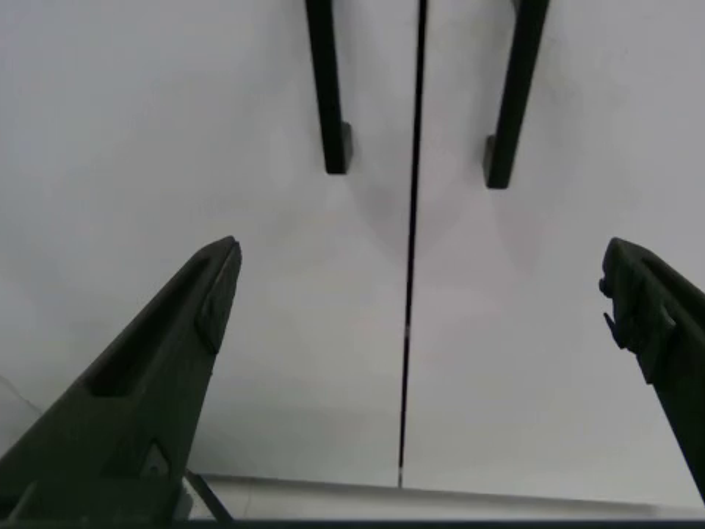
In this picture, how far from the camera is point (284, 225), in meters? about 0.304 meters
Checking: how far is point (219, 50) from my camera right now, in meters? about 0.235 meters
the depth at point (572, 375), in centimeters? about 37.0 centimeters
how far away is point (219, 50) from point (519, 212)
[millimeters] about 180 millimeters
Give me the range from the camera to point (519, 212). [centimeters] about 27.2 centimeters
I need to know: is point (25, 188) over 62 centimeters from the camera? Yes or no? no
